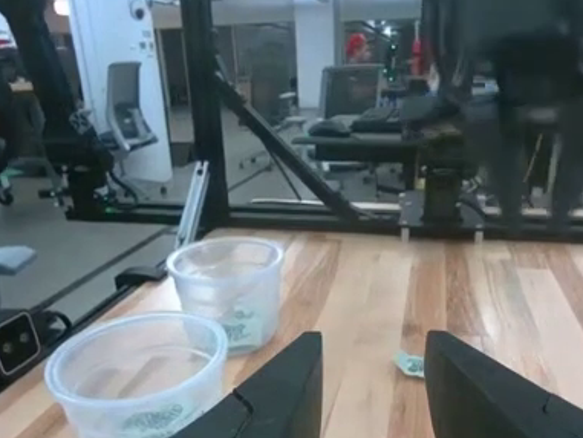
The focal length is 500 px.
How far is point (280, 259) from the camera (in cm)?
44.2
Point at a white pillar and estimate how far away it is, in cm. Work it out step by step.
Pixel: (317, 14)
Endpoints: (297, 50), (340, 48)
Size in the image = sqrt((340 - 297)**2 + (50 - 48)**2) = 43 px
Actual size ~ 33.6 cm
Depth = focal length * actual size / size in the image = 500 * 33.6 / 43 = 390.7 cm
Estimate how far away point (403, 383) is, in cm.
41.2
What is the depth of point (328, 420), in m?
0.37
